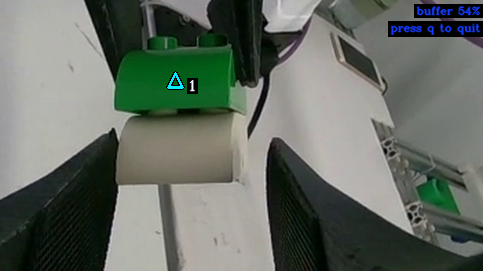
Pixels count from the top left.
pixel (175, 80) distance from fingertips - 19mm
